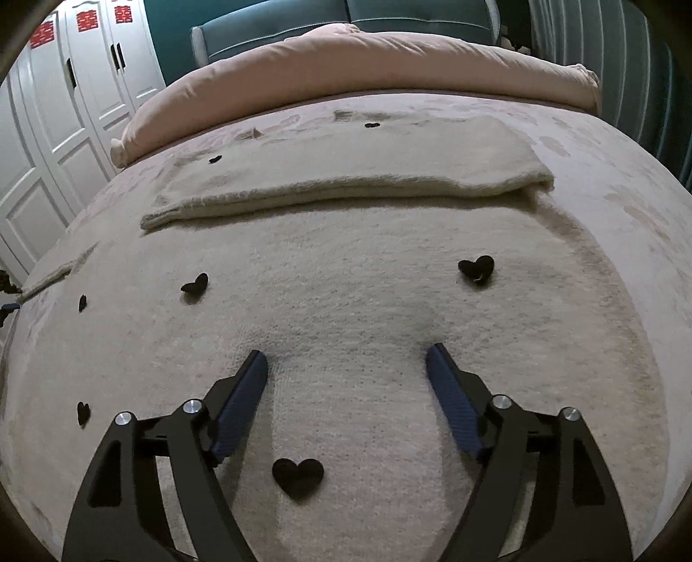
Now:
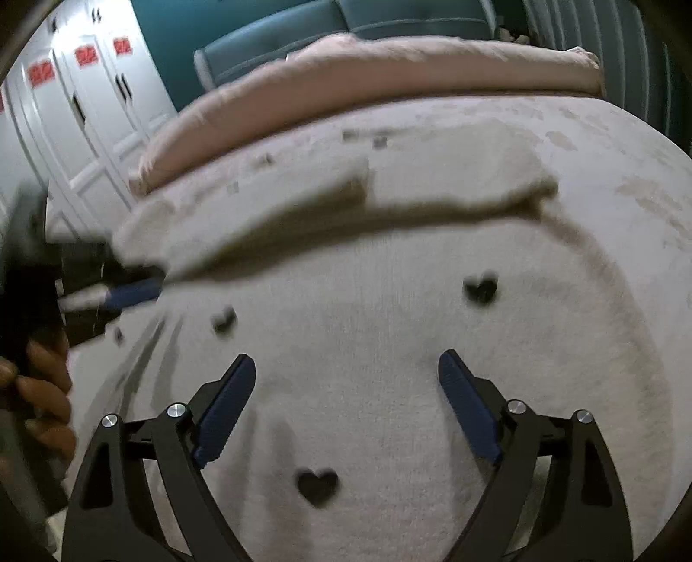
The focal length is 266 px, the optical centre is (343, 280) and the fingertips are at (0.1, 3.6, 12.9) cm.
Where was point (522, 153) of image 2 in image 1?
[518, 146]
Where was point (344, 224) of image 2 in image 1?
[332, 197]
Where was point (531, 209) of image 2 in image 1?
[526, 198]
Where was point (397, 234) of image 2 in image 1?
[388, 210]
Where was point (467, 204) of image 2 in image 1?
[462, 187]
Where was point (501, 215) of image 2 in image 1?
[496, 200]
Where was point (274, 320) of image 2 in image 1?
[252, 294]
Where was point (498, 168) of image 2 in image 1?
[493, 158]
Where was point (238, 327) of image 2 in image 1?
[212, 299]
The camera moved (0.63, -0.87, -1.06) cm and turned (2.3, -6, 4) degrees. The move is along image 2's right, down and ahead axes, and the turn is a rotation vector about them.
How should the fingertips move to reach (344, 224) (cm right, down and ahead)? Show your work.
Match in image 1: (332, 197)
Lens distortion: too large to triangulate
Depth ≈ 18.8 cm
Right of the camera = (x − centre x) × depth / focal length = (344 − 343) × 18.8 / 266 = 0.1 cm
Down from the camera = (y − centre y) × depth / focal length = (224 − 280) × 18.8 / 266 = -4.0 cm
From the fingertips = (right, down, depth) − fingertips = (0.1, -4.0, 18.8) − (0.1, 3.6, 12.9) = (0.0, -7.6, 5.9) cm
Between the fingers? no
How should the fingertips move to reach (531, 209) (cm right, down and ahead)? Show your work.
Match in image 1: (526, 198)
Lens distortion: large, but it mostly cancels out here
Corrected for the turn = (526, 198) rotated by (-2.3, 6, -4) degrees = (561, 189)
Disparity in x = 561 − 531 = 30 px
Pixels from centre = 561 − 343 = 218 px
Depth = (focal length × move right − pixels from centre × move ahead) / disparity = (266 × 0.63 − 218 × (-1.06)) / 30 = (167.58 − (-231.08)) / 30 = 398.66 / 30 = 13.3 cm
Right of the camera ≈ 12.0 cm
Down from the camera ≈ -4.6 cm
From the fingertips = (right, down, depth) − fingertips = (12.0, -4.6, 13.3) − (0.1, 3.6, 12.9) = (11.9, -8.2, 0.4) cm
Between the fingers? no
